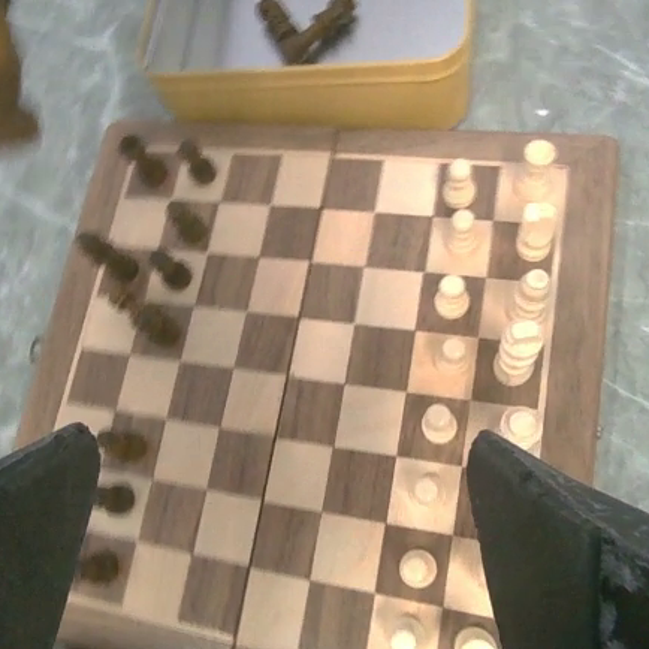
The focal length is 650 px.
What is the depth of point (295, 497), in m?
0.304
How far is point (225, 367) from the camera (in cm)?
33.0
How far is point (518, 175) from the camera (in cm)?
32.4
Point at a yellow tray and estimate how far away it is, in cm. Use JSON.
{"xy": [302, 93], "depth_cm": 34.6}
